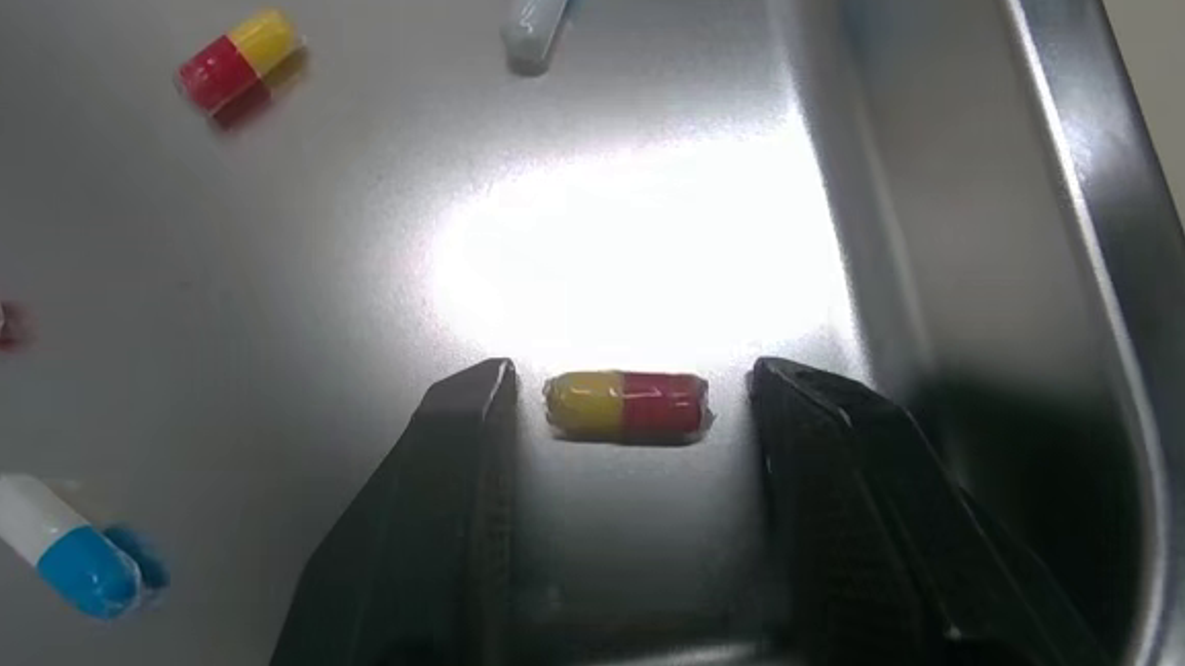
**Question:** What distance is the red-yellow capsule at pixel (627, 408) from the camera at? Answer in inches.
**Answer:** Approx. 4.0 inches

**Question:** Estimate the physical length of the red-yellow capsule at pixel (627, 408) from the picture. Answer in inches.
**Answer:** Approx. 0.8 inches

